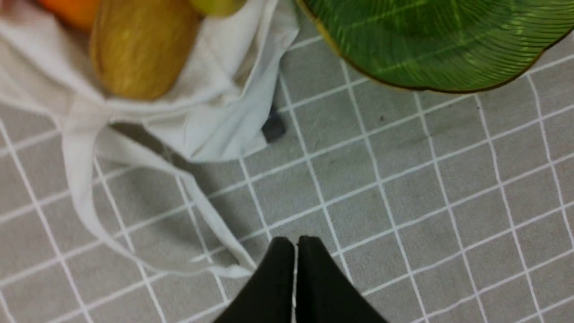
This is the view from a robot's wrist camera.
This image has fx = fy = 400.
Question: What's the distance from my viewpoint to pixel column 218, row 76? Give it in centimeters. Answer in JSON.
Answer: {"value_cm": 21.7}

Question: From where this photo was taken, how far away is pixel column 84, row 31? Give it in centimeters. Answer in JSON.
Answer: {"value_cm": 22.1}

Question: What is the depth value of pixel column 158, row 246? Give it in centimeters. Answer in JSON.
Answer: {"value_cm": 29.1}

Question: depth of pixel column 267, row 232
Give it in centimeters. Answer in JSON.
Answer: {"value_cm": 30.3}

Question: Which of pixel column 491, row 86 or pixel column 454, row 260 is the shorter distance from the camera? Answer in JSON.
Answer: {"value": "pixel column 491, row 86"}

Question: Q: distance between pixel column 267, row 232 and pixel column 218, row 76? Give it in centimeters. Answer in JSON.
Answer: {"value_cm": 13.2}

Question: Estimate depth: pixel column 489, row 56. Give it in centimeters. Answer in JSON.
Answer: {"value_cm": 29.7}

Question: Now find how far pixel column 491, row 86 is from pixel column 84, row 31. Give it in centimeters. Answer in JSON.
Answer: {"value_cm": 25.9}

